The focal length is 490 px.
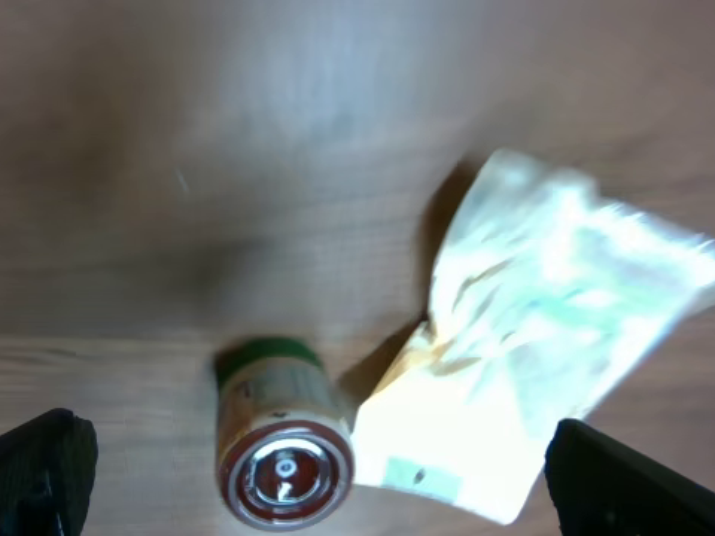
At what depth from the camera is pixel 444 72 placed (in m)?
0.237

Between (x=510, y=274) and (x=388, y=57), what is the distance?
11.9 centimetres

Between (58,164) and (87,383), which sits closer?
(58,164)

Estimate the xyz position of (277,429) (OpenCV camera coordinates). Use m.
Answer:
(-0.032, 0.065, 0.192)

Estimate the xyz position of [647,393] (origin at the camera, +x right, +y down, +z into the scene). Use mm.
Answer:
(205, 90, 360)

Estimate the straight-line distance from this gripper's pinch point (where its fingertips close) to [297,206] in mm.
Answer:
164

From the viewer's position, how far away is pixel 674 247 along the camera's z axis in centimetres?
23.3

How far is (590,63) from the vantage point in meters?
0.254

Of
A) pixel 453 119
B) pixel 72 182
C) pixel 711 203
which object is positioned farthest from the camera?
pixel 711 203

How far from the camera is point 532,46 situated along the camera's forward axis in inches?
9.57

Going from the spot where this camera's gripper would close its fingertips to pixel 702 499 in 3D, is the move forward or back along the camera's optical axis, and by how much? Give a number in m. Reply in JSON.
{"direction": "back", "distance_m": 0.027}

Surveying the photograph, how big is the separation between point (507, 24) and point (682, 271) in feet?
0.462

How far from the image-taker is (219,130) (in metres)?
0.221

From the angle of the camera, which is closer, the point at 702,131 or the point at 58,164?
the point at 58,164

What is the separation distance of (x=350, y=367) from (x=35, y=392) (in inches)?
6.93

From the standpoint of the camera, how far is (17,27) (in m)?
0.186

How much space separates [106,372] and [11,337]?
50 millimetres

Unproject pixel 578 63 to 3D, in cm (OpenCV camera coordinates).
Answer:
(11.0, -10.3, 25.2)

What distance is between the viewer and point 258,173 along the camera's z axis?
0.764 ft

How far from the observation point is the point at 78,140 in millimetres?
207

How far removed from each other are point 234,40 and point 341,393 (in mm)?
202

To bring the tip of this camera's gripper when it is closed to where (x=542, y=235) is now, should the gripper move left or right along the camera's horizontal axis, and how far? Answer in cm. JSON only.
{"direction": "right", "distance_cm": 9.3}

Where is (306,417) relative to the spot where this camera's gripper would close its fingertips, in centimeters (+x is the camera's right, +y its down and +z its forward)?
(-1.2, 2.8, 10.4)

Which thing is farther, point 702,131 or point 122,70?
point 702,131

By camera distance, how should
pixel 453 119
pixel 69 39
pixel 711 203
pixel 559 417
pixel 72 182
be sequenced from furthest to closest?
pixel 711 203, pixel 559 417, pixel 453 119, pixel 72 182, pixel 69 39

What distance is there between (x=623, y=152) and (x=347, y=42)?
0.166 m

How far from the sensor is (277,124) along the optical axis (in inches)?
8.92
